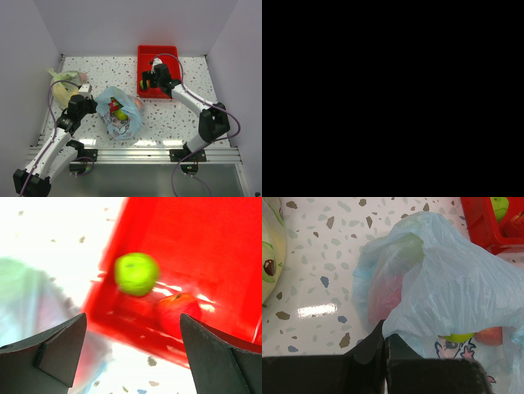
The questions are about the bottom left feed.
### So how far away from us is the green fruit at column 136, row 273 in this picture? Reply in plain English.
The green fruit at column 136, row 273 is at a depth of 22.4cm.

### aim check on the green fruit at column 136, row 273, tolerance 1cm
no

